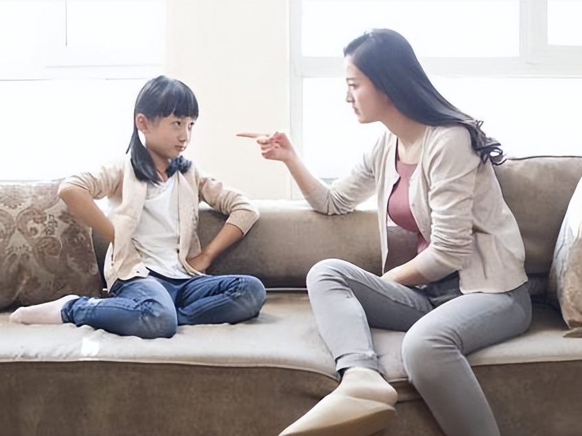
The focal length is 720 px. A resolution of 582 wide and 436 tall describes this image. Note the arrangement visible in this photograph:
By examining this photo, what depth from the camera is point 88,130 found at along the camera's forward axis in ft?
9.26

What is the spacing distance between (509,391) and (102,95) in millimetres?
1965

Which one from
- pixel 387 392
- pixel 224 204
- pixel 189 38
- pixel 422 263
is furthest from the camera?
pixel 189 38

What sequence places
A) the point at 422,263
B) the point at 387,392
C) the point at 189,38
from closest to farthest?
the point at 387,392 < the point at 422,263 < the point at 189,38

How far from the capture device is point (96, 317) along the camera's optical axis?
5.66ft

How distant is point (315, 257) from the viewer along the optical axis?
208cm

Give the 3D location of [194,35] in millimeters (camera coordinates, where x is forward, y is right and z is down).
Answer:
(2497, -334, -632)

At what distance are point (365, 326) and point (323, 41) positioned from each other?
142 centimetres

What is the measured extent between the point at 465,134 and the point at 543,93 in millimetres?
1122

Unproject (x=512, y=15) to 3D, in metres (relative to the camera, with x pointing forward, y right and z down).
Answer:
(2.70, 0.83, -0.77)

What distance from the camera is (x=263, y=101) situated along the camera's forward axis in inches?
99.4

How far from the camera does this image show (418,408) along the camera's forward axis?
1455 mm

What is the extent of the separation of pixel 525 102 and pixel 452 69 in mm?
315

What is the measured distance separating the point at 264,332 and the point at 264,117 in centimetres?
104

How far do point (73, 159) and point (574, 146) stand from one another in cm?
194

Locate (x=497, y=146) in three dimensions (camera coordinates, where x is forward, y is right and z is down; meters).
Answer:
(1.76, 0.51, -0.18)

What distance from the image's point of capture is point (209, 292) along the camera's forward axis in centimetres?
187

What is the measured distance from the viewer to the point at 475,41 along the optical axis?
270 cm

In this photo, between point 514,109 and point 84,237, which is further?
point 514,109

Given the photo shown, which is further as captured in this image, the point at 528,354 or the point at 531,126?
the point at 531,126

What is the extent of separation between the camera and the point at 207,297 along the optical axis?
1826mm

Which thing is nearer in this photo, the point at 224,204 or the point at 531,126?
the point at 224,204

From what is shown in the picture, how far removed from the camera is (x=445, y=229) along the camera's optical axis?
1693 mm
